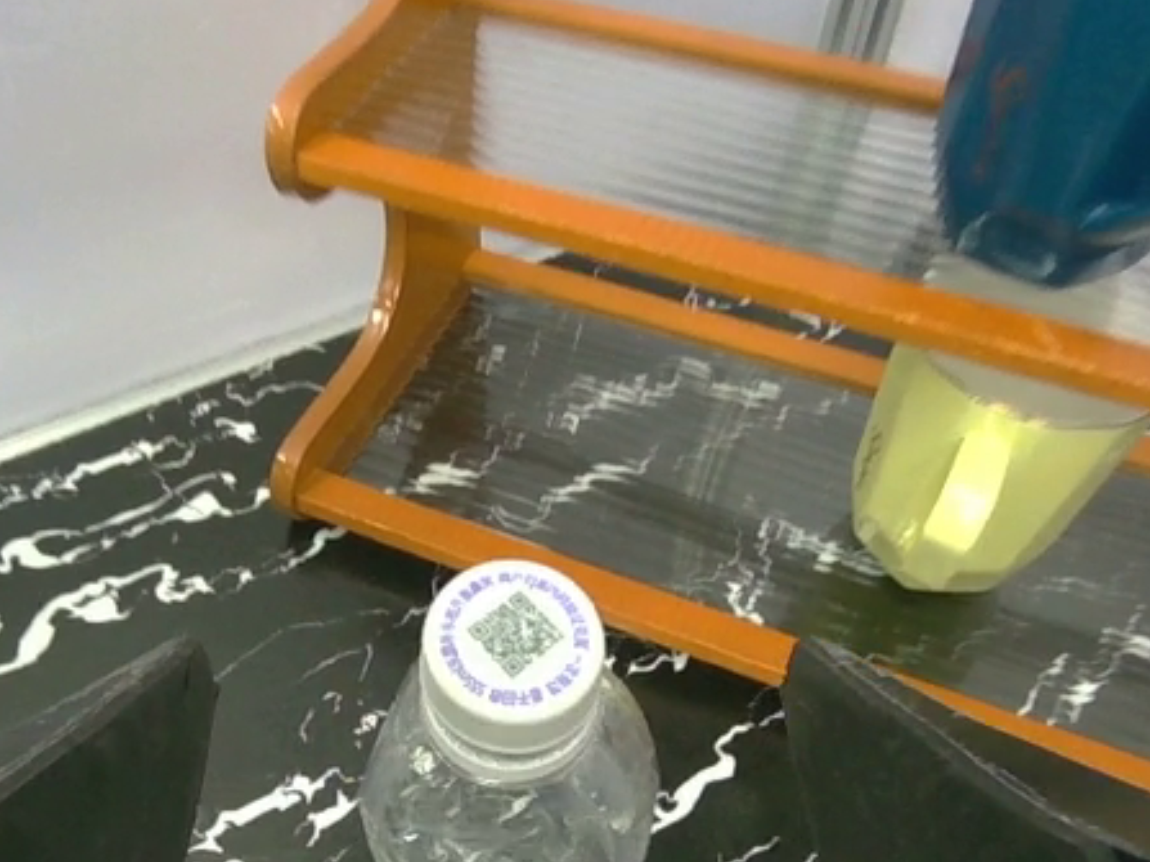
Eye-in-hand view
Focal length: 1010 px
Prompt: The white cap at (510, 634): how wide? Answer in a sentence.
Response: A gripper closing on the white cap at (510, 634) needs an opening of about 3.0 centimetres.

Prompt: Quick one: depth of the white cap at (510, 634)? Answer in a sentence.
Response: The distance from the camera to the white cap at (510, 634) is 16.0 centimetres.

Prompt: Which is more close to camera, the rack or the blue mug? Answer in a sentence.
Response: Between the rack and the blue mug, the one that comes first in depth is the blue mug.

